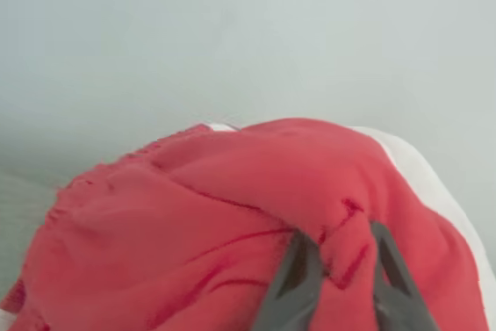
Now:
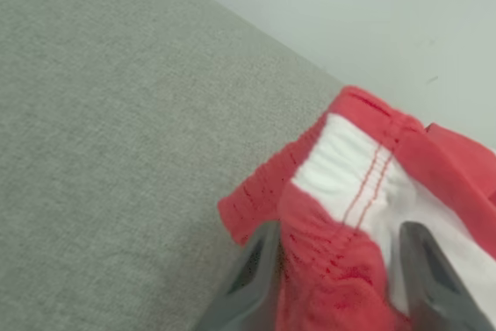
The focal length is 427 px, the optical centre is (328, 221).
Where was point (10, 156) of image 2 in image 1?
out of view
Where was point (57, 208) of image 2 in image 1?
out of view
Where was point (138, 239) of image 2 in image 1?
out of view
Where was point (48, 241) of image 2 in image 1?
out of view
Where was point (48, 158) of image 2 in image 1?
out of view
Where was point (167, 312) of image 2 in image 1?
out of view
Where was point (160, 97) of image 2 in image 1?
out of view
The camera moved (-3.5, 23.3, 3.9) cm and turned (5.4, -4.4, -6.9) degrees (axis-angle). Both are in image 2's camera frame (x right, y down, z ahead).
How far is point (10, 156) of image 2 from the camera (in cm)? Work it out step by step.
Same point in image 1: out of view, so can't triangulate
Estimated depth ≈ 14.4 cm
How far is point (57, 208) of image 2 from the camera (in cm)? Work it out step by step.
Same point in image 1: out of view, so can't triangulate
Estimated depth ≈ 14.4 cm
